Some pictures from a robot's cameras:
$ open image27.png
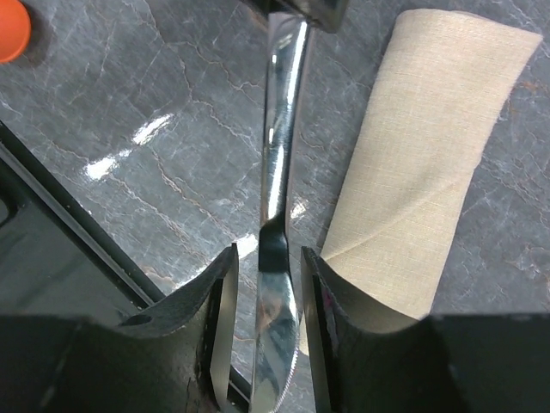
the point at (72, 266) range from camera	10.1 inches
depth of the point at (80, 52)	8.7 inches
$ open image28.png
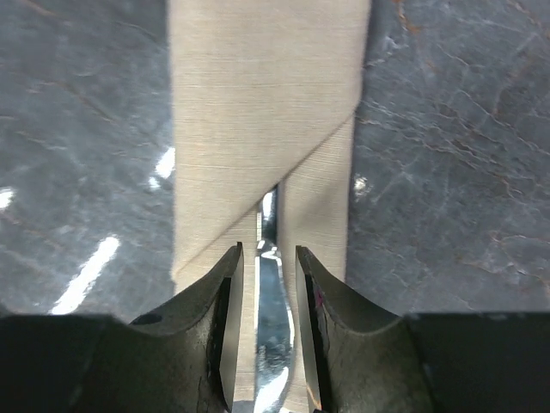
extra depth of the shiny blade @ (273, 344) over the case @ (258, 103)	1.5 inches
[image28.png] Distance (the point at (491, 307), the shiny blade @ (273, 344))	4.7 inches
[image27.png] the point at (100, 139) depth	9.3 inches
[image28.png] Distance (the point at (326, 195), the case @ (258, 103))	2.0 inches
